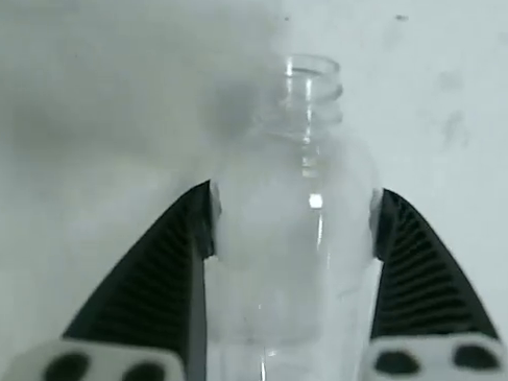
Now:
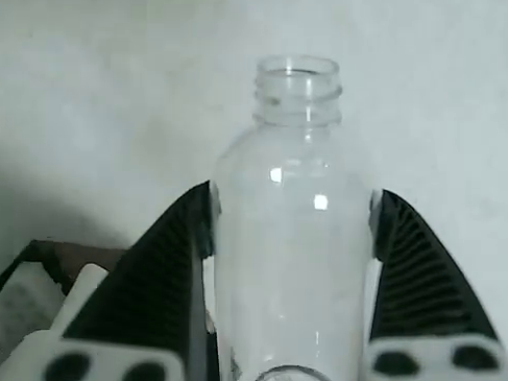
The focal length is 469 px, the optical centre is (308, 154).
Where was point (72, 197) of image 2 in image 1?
out of view
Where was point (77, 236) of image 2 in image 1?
out of view
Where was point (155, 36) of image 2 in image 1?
out of view
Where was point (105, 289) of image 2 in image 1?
on the gripper
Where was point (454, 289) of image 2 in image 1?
on the gripper
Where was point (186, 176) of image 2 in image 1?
out of view
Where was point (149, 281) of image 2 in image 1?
on the gripper
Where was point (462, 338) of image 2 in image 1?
on the gripper
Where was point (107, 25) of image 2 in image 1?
out of view
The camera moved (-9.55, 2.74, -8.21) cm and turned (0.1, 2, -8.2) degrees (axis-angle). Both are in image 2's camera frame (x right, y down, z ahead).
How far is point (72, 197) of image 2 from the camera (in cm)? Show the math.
In image 1: out of view, so can't triangulate
Depth ≈ 24.3 cm
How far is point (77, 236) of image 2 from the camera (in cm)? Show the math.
In image 1: out of view, so can't triangulate
Depth ≈ 25.0 cm
